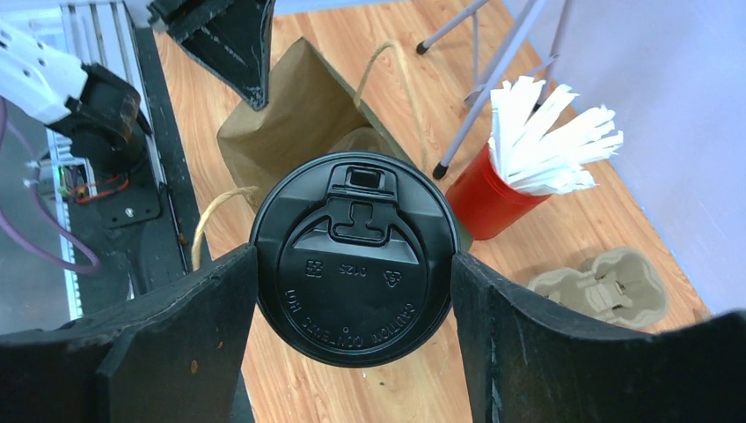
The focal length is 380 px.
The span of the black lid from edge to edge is 8 centimeters.
